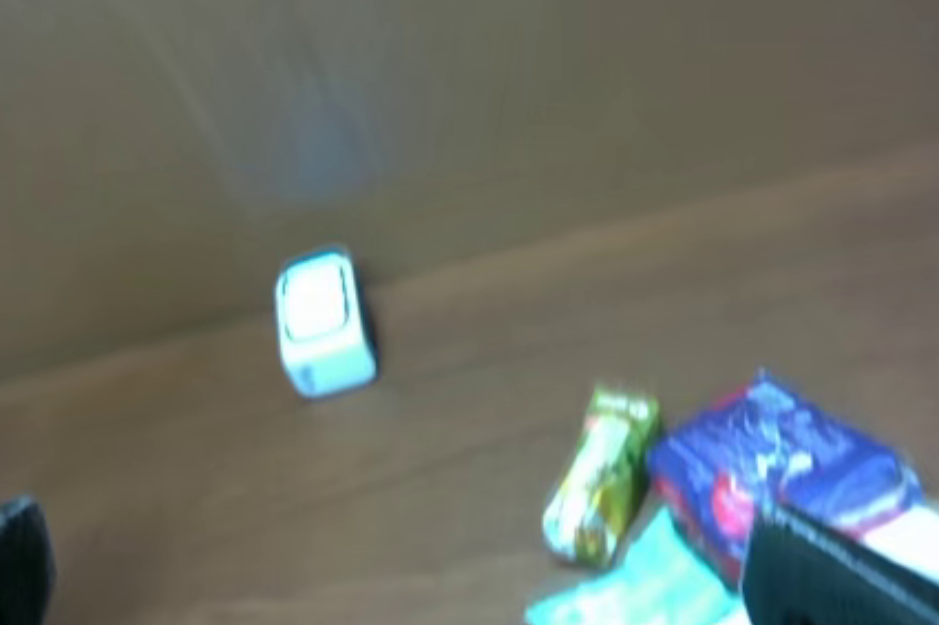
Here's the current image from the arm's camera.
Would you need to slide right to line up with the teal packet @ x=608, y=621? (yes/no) Yes.
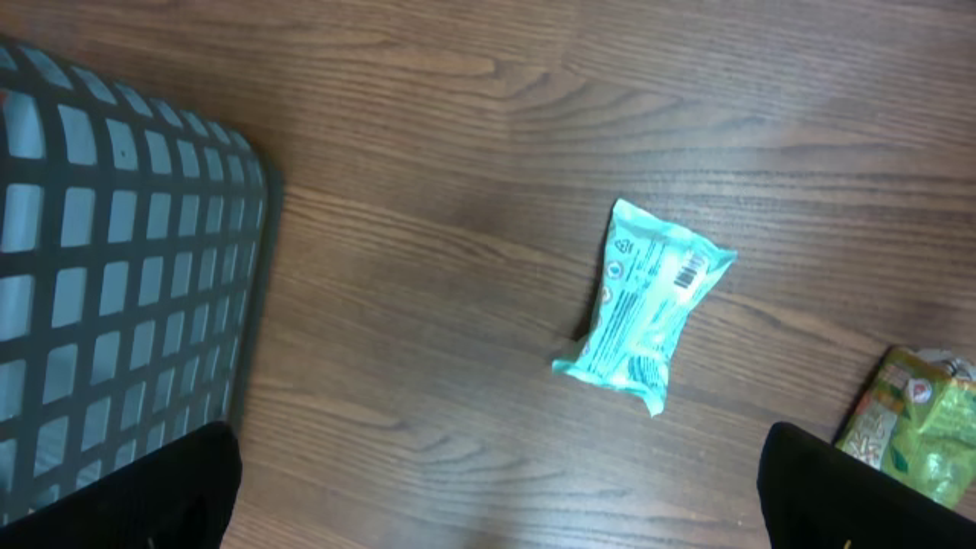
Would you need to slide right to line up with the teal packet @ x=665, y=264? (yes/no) Yes.
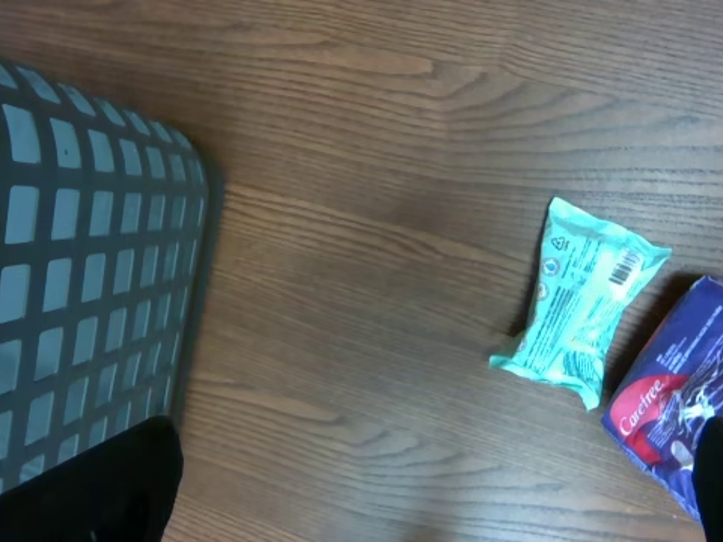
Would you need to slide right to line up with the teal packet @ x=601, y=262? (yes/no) Yes.
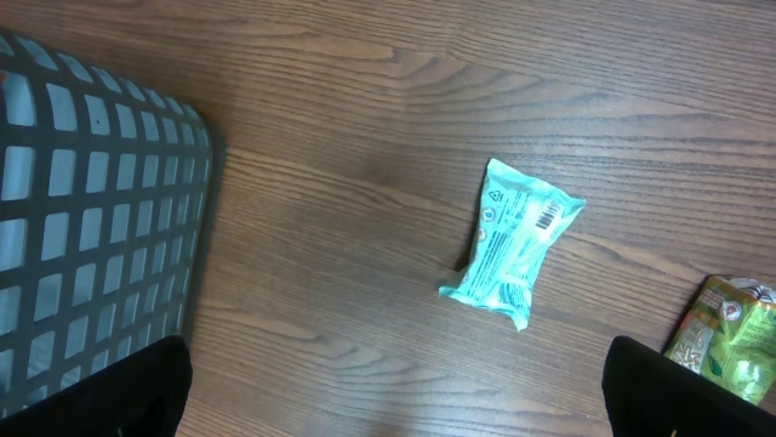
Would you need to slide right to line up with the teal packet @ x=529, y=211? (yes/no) Yes.
